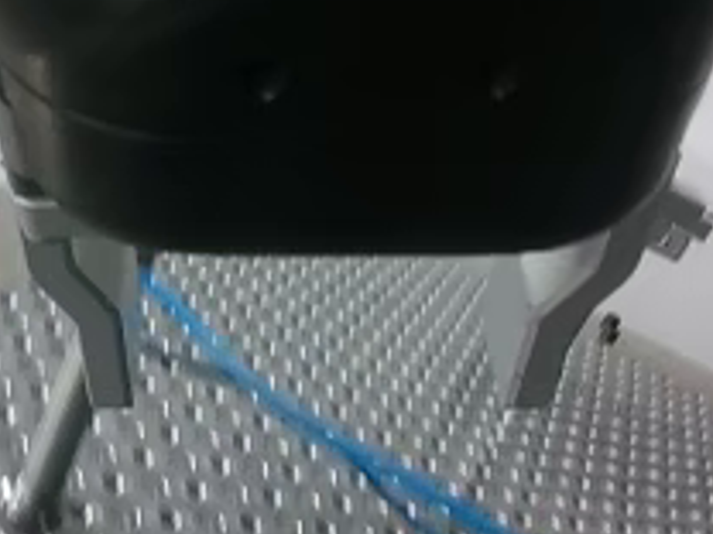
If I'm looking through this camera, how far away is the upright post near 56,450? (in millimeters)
262 millimeters
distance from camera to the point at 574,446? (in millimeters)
486 millimeters
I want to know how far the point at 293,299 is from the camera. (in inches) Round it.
19 inches
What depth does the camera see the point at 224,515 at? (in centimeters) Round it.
31 centimeters
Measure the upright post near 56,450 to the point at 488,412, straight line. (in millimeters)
255 millimeters
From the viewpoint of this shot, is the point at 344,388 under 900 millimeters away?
yes
